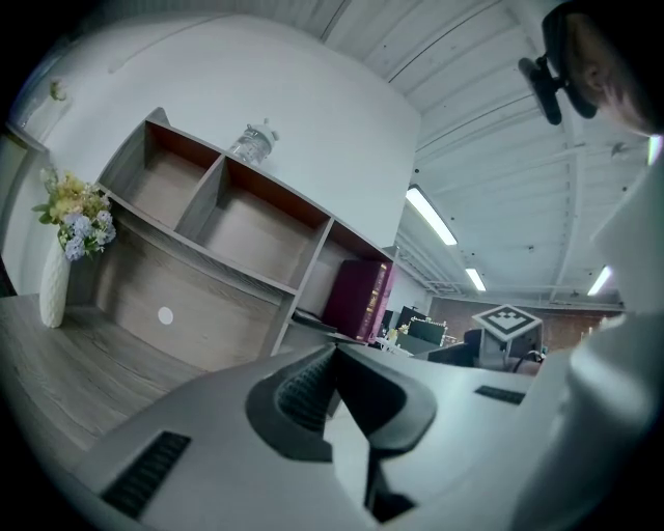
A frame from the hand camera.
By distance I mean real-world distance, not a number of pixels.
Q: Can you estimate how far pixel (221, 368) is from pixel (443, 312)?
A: approx 5322 mm
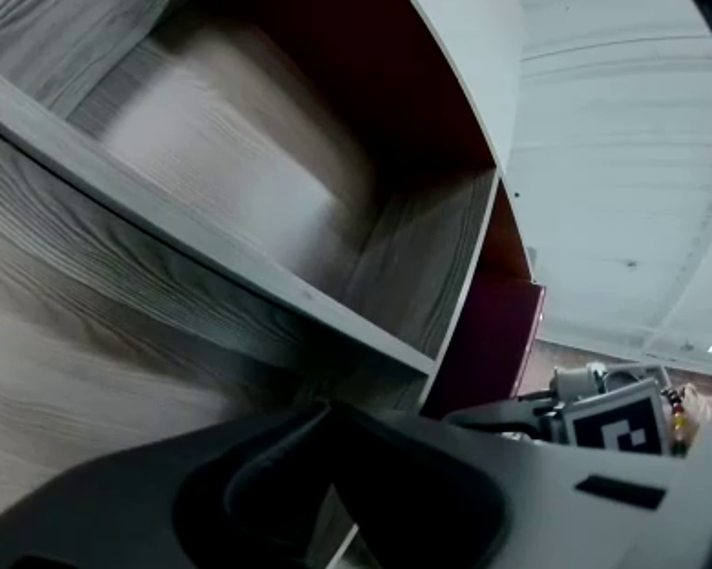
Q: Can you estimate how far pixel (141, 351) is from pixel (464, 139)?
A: approx 334 mm
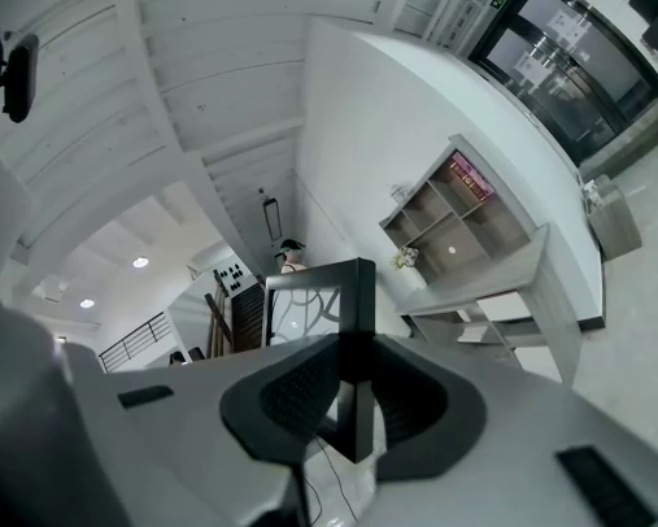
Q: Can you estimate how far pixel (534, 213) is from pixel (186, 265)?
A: approx 7246 mm
